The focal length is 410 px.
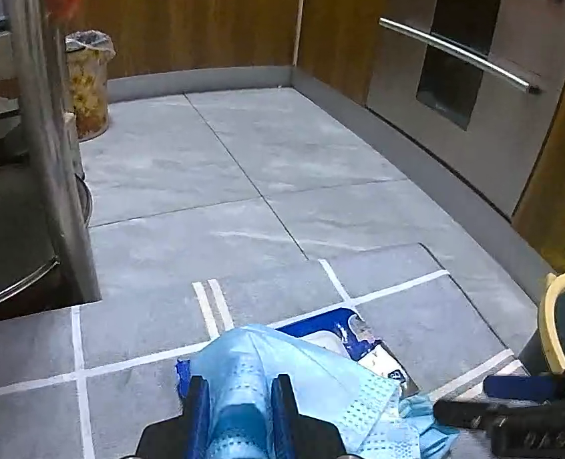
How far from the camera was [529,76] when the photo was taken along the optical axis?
68.6 cm

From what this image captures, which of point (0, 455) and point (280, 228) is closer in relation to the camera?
point (0, 455)

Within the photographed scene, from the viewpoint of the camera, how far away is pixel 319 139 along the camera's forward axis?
1.23m

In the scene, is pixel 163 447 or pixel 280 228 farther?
pixel 280 228

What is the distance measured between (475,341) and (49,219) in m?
0.42

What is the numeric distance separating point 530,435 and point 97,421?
27.6 centimetres

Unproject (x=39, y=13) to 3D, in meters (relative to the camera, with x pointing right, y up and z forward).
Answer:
(-0.172, 0.170, 0.237)

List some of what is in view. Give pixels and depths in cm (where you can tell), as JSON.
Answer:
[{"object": "grey checked cloth", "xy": [15, 414], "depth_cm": 23.8}, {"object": "crumpled blue face mask", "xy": [296, 387]}, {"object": "steel shelf rack", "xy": [35, 73], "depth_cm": 25.9}]

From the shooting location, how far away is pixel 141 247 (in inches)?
29.63

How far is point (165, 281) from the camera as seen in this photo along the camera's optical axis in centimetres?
68.8

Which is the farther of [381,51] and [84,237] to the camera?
[381,51]

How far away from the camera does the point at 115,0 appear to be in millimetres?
1120

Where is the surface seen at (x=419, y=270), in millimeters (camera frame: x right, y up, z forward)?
(150, -41, 431)

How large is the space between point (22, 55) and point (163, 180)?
71.6cm

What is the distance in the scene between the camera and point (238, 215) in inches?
34.20

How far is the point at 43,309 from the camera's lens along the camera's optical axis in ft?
1.23

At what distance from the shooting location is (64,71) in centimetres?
72.3

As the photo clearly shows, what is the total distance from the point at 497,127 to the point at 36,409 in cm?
93.0
